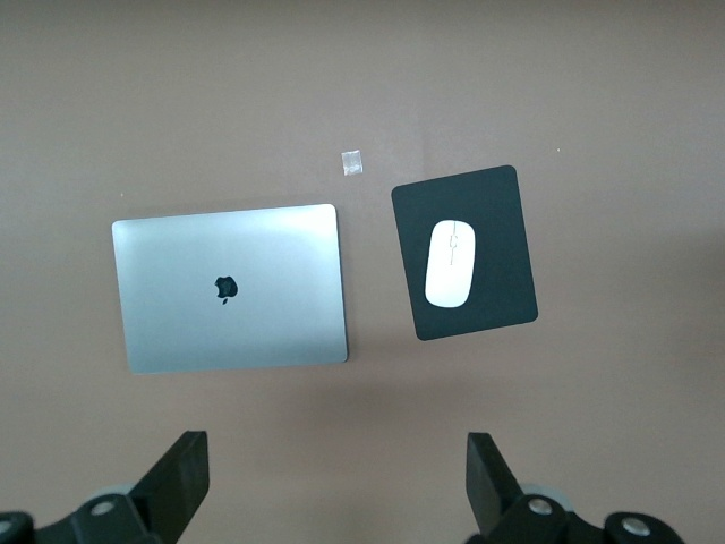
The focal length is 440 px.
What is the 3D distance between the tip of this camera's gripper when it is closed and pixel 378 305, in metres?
0.425

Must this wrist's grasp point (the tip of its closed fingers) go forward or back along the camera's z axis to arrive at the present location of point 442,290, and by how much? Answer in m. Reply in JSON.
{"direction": "forward", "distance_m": 0.418}

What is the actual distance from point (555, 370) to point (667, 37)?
43.9cm

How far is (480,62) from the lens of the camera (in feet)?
1.811

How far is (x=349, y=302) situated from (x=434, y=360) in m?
0.139

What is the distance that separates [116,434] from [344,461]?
1.084 ft

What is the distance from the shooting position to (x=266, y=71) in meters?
0.565

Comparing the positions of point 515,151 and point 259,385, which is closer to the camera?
point 515,151

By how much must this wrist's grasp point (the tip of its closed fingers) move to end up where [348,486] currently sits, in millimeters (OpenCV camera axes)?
(-15, 233, 451)

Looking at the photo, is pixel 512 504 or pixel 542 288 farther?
pixel 542 288

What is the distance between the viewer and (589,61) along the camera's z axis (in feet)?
1.791

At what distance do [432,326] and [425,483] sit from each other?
22.2 centimetres

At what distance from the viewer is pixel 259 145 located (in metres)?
0.575

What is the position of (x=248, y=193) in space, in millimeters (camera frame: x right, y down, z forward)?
(-156, -111, 582)

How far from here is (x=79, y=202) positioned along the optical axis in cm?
59.4

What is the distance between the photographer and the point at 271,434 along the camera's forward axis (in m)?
0.613

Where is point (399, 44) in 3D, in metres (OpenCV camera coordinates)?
(0.042, -0.295, 0.554)

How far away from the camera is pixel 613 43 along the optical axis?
54.2 cm

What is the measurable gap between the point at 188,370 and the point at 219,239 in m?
0.185

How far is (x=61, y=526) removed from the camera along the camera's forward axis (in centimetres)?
10.6

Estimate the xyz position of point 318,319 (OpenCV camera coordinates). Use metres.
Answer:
(-0.062, 0.056, 0.582)

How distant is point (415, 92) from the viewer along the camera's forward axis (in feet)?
1.834

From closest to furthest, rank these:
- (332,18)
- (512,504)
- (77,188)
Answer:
1. (512,504)
2. (332,18)
3. (77,188)

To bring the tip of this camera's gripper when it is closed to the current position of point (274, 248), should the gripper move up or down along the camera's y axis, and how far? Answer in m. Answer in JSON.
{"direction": "up", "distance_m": 0.099}

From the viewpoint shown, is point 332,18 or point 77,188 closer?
point 332,18

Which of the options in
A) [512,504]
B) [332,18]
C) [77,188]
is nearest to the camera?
[512,504]

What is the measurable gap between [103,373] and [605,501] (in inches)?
28.44
